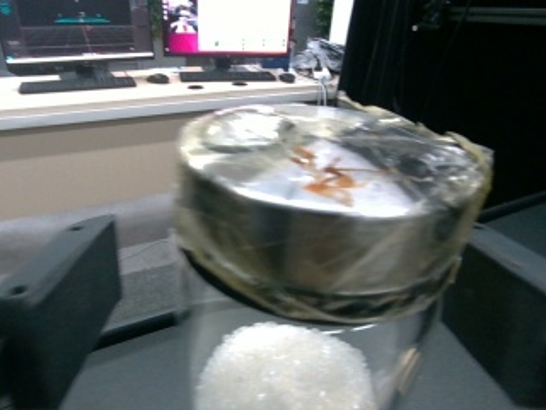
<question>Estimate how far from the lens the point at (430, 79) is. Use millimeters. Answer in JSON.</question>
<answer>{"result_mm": 1217}</answer>
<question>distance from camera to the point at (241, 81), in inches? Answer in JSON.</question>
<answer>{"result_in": 66.5}</answer>
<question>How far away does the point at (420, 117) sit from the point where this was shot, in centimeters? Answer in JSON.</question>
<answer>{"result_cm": 130.0}</answer>
